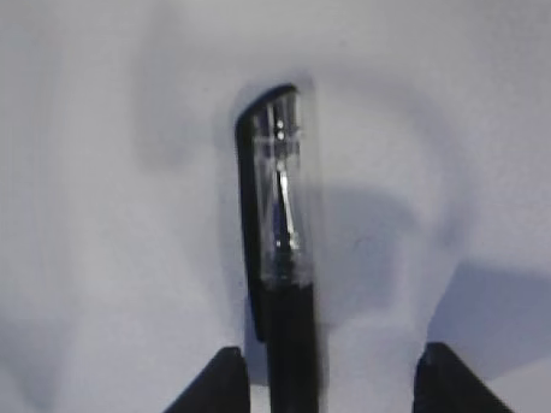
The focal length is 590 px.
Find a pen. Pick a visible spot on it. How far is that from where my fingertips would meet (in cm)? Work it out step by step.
Where the fingertips would meet: at (326, 362), depth ≈ 12.1 cm
Pen: at (272, 176), depth ≈ 11.1 cm
Ahead = object depth - fingertip depth = 11.1 - 12.1 = -1.0 cm
Right of the fingertips ≈ -1.0 cm
Down from the fingertips ≈ -3.7 cm
Total distance = √(ahead² + right² + down²) = √((-1.0)² + (-1.0)² + (-3.7)²) = 4.0 cm
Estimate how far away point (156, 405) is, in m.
0.135
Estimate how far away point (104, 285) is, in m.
0.128
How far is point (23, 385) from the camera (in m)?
0.138
